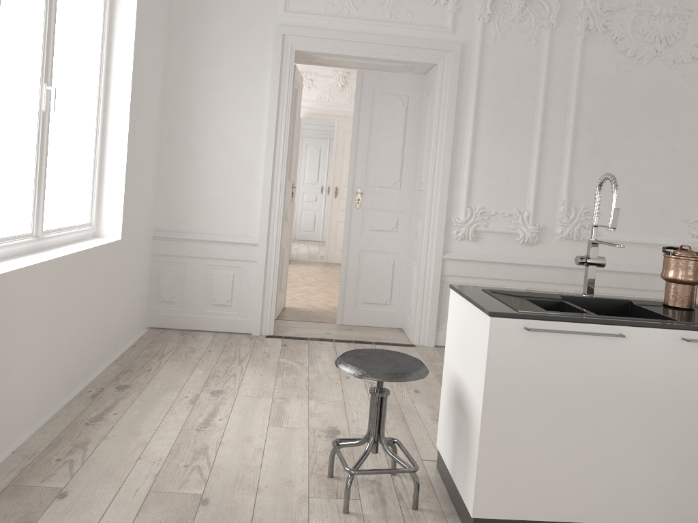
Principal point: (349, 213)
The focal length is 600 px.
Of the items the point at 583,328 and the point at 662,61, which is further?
the point at 662,61

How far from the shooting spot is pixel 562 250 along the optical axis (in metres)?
5.26

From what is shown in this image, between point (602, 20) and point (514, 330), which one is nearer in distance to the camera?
point (514, 330)

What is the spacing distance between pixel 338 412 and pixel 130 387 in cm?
126

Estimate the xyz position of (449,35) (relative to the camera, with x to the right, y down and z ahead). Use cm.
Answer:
(85, -151, 510)

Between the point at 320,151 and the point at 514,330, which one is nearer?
the point at 514,330

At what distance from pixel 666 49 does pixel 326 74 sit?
5981 mm

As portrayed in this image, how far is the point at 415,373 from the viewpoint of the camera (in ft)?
8.02

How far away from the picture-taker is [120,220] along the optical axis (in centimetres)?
412

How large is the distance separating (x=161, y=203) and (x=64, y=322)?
74.5 inches

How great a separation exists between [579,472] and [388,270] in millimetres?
3508

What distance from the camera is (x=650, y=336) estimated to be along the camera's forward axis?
2.28 meters

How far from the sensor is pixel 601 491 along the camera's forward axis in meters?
2.29

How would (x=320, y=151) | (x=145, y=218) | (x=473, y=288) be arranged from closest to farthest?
(x=473, y=288), (x=145, y=218), (x=320, y=151)

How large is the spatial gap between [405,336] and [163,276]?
7.20ft

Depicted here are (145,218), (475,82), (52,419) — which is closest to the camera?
(52,419)

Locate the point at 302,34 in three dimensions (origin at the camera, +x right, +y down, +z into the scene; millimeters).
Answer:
(-380, -1481, 4982)

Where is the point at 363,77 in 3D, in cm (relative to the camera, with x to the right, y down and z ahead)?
(14, -127, 564)

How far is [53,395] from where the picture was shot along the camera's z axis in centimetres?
317

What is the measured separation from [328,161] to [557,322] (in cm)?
1206

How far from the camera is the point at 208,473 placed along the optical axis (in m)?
2.64

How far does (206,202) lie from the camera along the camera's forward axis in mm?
5040

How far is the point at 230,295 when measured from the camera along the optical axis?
16.6ft
